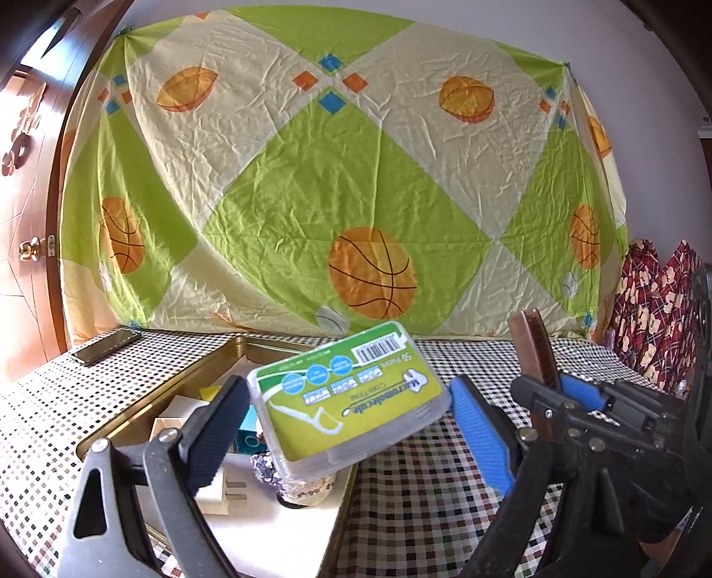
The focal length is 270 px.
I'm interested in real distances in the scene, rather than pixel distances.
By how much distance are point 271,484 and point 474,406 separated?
15.5 centimetres

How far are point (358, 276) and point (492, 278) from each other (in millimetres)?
263

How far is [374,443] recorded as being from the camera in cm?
9.3

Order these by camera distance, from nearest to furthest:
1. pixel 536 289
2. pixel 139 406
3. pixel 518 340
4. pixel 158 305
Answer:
pixel 518 340, pixel 139 406, pixel 158 305, pixel 536 289

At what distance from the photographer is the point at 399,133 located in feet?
1.307

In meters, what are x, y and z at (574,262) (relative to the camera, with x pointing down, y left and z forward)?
(-0.099, -0.534, 0.470)

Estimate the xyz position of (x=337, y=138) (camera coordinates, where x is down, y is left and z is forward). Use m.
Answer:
(-0.277, 0.016, 0.394)

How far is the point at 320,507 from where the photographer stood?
0.157 m

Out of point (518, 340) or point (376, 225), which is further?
point (376, 225)

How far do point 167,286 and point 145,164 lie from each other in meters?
0.261

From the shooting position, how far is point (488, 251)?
45.8 cm

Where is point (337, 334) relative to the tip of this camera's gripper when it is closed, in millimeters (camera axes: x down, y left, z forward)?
(23, 20, 379)

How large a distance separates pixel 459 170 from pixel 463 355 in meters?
0.336

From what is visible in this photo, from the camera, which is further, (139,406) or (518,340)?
(139,406)

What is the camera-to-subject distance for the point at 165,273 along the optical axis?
17.12 inches

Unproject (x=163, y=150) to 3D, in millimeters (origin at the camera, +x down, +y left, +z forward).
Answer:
(-289, 346, 361)

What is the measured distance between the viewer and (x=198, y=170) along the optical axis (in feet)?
1.263

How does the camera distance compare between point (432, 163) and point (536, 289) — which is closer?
point (432, 163)

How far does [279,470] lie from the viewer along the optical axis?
8.5cm

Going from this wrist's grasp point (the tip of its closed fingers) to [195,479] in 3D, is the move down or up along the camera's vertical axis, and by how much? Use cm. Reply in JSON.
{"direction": "down", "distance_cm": 1.9}

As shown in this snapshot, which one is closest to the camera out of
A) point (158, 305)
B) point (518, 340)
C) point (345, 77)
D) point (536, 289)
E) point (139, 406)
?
point (518, 340)

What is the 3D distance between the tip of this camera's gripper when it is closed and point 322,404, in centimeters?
3.2

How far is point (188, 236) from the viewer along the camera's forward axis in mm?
433

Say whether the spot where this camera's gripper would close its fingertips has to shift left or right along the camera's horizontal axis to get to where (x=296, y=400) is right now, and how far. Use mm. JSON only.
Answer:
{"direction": "left", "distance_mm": 20}

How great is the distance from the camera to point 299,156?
1.301 feet

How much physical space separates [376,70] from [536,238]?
18.16 inches

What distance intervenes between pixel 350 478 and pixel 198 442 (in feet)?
0.375
